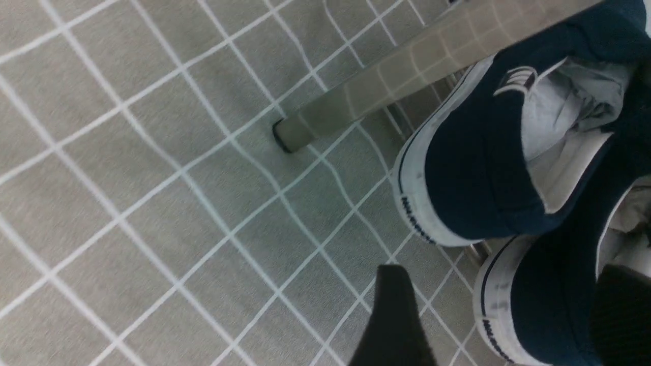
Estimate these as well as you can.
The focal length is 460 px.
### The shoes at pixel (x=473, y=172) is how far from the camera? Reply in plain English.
Roughly 0.21 m.

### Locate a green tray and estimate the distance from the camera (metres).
No green tray in view, so I can't say.

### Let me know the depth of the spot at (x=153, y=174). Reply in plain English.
The camera is 0.26 m from the spot at (x=153, y=174).

